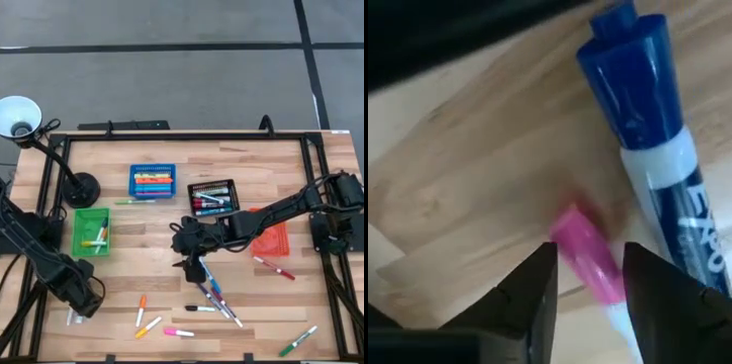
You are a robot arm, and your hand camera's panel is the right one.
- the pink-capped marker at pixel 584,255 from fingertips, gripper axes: left: 0.3cm, then up: 0.3cm, then back: 0.3cm
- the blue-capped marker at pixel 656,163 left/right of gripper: right
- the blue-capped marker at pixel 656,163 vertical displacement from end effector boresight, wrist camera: up: 3.6cm
